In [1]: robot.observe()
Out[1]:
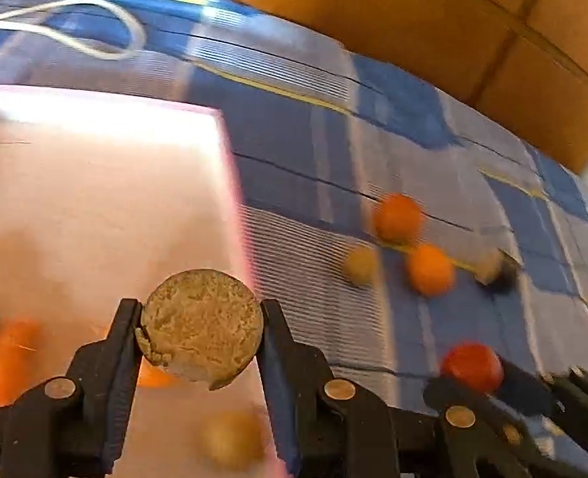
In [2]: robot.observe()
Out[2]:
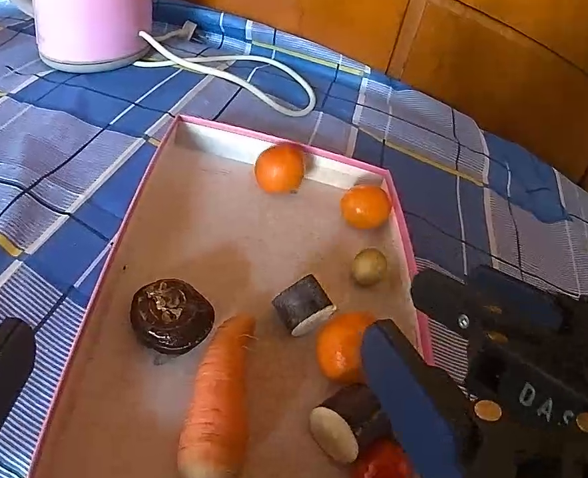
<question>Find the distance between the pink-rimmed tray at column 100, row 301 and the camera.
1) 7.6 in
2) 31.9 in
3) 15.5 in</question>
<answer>1)</answer>
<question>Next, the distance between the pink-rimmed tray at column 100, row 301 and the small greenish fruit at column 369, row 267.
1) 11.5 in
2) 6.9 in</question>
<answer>2)</answer>
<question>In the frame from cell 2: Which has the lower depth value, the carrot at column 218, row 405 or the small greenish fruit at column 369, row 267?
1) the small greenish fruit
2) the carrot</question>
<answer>2)</answer>
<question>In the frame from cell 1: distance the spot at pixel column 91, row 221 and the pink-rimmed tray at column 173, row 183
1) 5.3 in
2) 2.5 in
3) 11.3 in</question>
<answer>2)</answer>
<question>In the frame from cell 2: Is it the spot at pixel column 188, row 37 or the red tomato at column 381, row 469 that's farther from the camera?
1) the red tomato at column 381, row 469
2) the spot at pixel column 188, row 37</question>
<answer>2)</answer>
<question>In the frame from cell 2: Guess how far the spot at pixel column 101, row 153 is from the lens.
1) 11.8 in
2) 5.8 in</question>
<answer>1)</answer>
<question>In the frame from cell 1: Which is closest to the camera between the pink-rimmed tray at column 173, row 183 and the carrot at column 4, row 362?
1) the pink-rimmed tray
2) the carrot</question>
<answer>2)</answer>
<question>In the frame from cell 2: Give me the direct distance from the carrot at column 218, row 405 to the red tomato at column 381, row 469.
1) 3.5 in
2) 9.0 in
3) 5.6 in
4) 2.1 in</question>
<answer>1)</answer>
